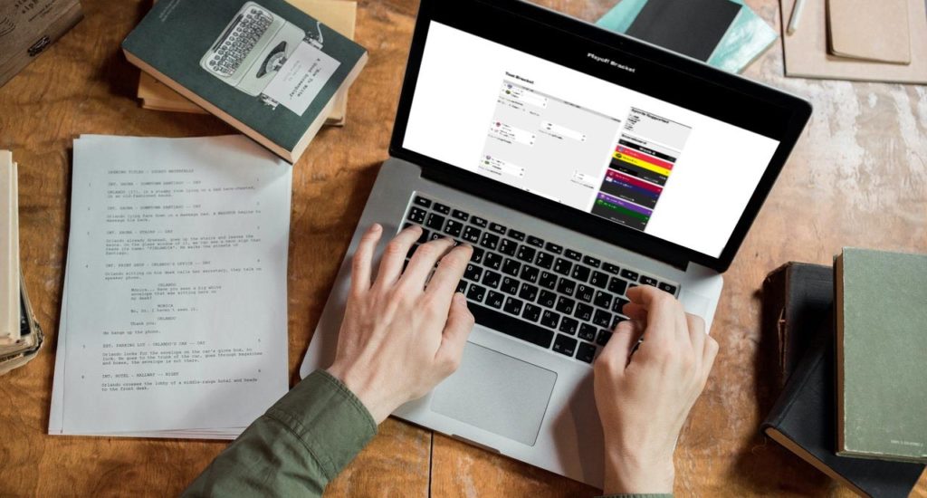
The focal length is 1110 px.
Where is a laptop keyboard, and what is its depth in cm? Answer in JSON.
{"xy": [534, 281], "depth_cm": 103.7}
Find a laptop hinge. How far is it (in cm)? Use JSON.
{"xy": [509, 203], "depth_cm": 105.7}
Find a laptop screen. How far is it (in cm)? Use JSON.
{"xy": [591, 133], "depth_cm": 97.4}
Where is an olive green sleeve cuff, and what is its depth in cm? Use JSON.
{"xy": [293, 445], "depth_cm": 91.9}
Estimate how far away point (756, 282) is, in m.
1.08
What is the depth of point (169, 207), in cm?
107.0
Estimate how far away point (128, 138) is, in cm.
109.0
